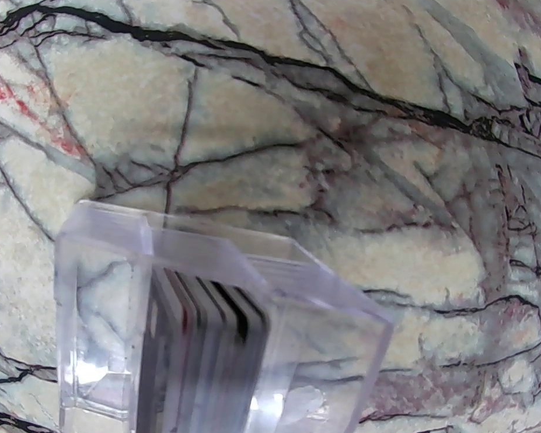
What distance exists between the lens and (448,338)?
161mm

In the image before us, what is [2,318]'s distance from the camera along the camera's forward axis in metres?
0.161

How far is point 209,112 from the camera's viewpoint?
14.7cm

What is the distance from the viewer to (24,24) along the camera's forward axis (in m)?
0.140

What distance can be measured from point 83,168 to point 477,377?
21.1cm

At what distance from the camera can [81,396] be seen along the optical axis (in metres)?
0.166

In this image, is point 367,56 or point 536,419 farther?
point 536,419

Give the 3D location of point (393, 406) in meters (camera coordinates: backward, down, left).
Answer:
(-0.166, 0.089, -0.062)

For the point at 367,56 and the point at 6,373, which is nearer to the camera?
the point at 367,56

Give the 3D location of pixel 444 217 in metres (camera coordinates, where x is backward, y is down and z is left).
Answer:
(-0.153, -0.001, -0.074)

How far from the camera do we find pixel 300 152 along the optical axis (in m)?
0.150

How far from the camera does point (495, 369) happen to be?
0.163m

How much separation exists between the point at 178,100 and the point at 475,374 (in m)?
0.187

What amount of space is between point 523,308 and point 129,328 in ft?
0.622

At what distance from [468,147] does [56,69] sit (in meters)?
0.180

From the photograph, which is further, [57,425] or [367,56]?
[57,425]

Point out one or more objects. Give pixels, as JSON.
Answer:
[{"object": "clear plastic box", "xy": [93, 318]}]

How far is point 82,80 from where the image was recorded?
5.70 inches
